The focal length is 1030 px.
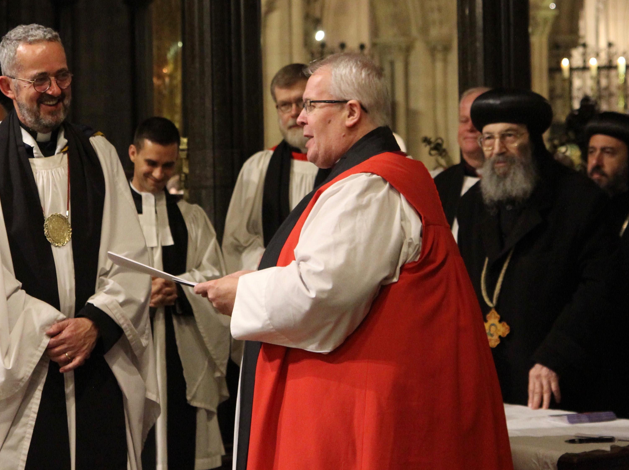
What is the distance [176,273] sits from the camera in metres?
4.37

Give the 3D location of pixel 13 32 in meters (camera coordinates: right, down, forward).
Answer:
(-0.92, -0.62, 3.10)

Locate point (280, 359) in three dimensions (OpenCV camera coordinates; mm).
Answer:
(-86, 316, 2624)

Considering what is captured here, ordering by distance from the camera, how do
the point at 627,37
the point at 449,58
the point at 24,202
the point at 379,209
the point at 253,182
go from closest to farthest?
the point at 379,209, the point at 24,202, the point at 253,182, the point at 449,58, the point at 627,37

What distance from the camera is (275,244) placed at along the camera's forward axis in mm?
2838

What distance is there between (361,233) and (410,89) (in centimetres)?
1455

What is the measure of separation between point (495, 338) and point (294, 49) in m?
10.6

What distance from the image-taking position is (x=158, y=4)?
9.37m

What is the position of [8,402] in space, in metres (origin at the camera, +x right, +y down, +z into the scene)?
(-0.89, 0.49, 2.97)

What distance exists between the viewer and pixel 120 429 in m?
3.17

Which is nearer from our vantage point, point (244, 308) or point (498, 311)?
point (244, 308)

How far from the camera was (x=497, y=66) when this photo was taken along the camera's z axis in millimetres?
5338

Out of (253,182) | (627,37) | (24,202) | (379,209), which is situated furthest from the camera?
(627,37)

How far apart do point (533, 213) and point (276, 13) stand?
35.1 ft

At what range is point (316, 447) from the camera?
2505 millimetres

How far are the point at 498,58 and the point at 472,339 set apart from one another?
306cm

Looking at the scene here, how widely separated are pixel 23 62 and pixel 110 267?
0.68 m

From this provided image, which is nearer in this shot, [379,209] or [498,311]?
[379,209]

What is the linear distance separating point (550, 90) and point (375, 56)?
3.28m

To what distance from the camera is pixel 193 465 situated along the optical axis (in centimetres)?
432

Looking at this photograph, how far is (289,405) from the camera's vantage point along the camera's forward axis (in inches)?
102

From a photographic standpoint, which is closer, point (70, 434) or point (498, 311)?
point (70, 434)

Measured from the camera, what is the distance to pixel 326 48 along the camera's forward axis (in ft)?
48.8
